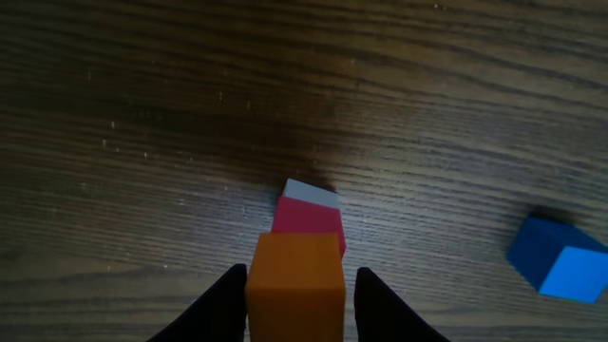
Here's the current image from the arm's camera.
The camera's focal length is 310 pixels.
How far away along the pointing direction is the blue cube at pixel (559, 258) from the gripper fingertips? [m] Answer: 0.04 metres
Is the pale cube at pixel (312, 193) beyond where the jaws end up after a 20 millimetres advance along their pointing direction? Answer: yes
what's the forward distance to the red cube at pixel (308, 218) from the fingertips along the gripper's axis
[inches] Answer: 1 inch
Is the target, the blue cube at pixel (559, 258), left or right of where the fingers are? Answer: right
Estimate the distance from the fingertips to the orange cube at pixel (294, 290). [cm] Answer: 2 centimetres
